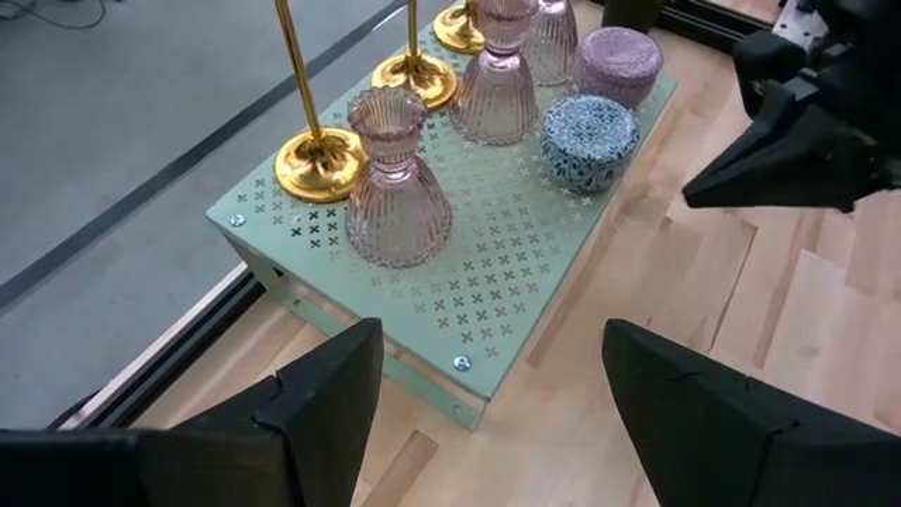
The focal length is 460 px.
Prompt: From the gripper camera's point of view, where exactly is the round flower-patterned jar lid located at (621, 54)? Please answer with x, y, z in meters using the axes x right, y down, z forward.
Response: (0.122, -0.149, 0.331)

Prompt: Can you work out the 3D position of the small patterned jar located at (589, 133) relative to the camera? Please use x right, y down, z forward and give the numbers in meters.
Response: (0.086, -0.080, 0.290)

